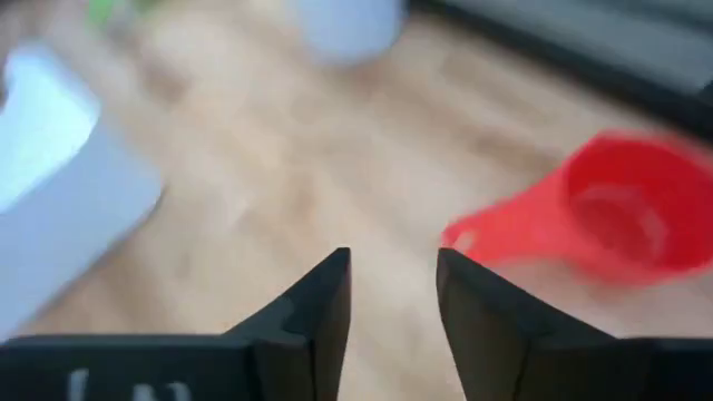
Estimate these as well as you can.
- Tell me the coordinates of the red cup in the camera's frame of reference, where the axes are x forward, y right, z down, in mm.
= [223, 160, 8]
